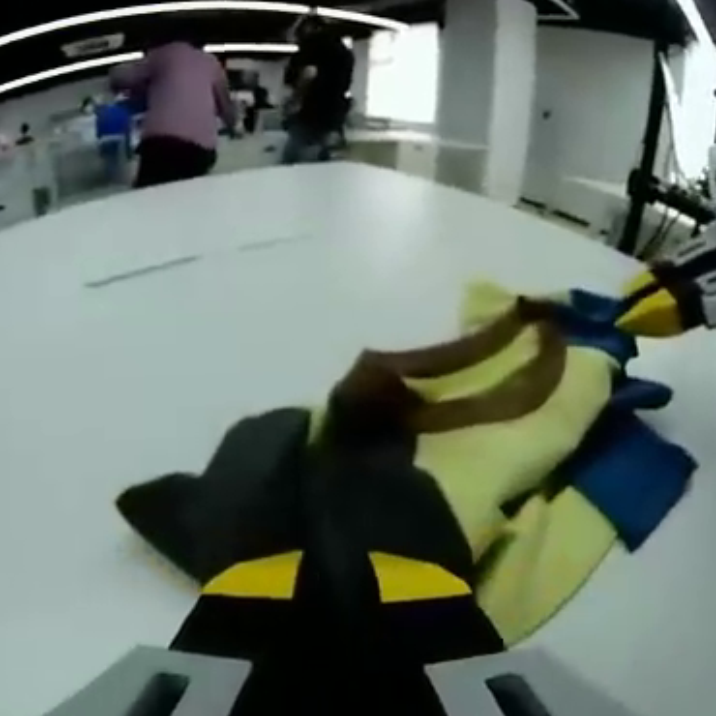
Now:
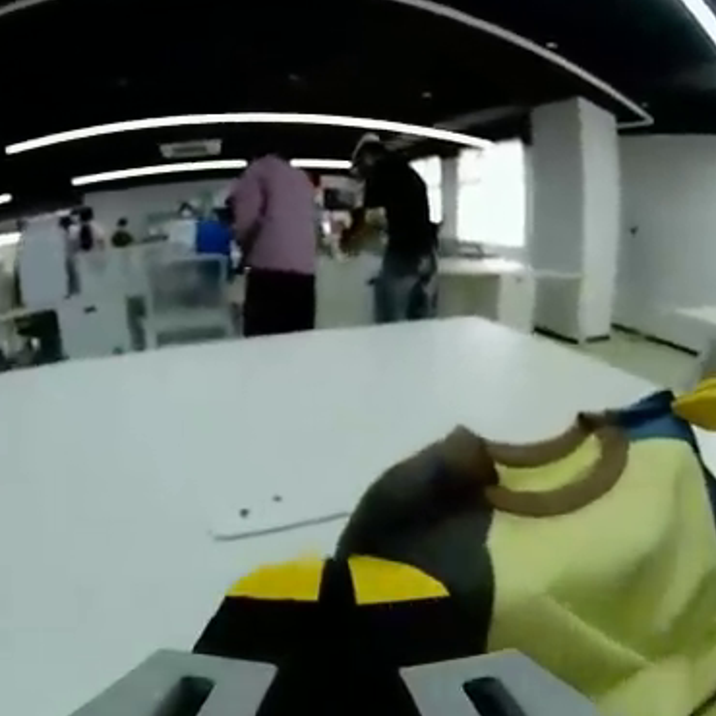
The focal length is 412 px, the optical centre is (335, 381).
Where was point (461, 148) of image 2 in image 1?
[374, 29]
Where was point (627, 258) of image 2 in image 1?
[539, 138]
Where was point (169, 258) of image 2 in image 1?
[72, 146]
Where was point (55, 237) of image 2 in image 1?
out of view
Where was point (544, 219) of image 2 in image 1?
[454, 97]
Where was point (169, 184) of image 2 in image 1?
[71, 84]
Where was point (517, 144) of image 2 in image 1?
[433, 27]
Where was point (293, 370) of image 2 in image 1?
[170, 199]
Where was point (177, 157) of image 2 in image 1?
[78, 56]
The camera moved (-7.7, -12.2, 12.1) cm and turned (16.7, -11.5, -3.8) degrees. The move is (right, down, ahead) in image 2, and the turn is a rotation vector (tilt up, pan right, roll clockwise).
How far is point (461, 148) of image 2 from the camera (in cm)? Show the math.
In image 1: (374, 29)
Lens distortion: too large to triangulate
Depth by eye ~ 509.6 cm
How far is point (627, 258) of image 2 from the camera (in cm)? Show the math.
In image 1: (539, 138)
Lens distortion: too large to triangulate
Depth by eye ~ 382.1 cm
